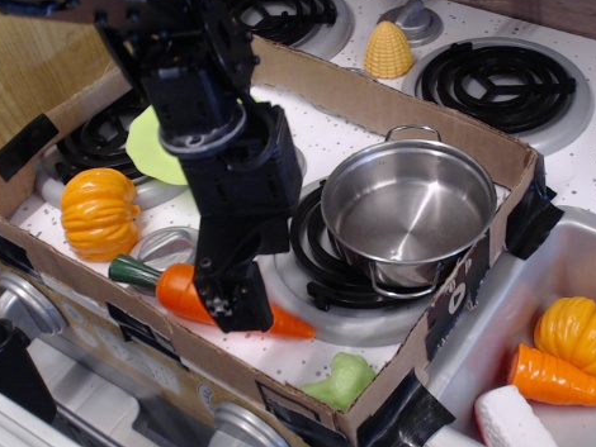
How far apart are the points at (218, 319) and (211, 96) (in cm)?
11.7
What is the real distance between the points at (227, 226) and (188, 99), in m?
0.066
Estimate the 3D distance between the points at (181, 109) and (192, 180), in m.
0.037
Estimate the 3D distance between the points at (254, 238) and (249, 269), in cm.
7.3
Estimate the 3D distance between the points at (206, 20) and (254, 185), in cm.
8.1
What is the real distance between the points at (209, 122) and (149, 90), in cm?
2.8
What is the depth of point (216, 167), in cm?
34.1
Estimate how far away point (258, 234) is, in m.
0.426
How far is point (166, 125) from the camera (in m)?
0.331
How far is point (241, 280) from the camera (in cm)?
35.2
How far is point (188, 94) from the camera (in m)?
0.318
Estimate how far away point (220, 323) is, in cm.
37.9
